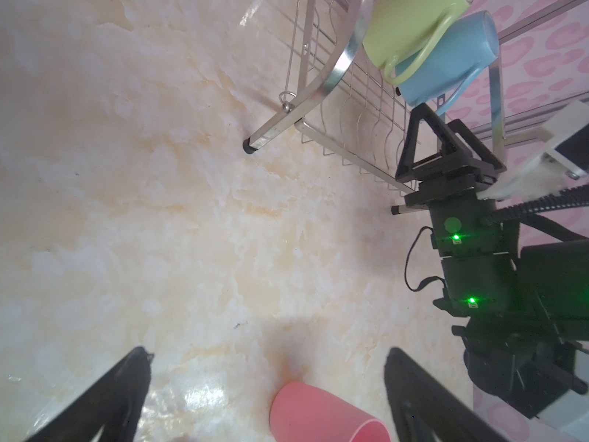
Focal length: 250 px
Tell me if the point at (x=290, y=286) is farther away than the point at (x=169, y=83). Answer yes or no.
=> Yes
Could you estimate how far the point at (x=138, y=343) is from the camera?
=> 193 mm
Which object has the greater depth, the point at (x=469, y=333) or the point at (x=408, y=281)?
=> The point at (x=408, y=281)
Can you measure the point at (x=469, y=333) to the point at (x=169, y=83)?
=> 373 mm
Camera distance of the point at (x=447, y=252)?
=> 280 mm
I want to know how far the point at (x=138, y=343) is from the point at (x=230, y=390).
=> 105 mm
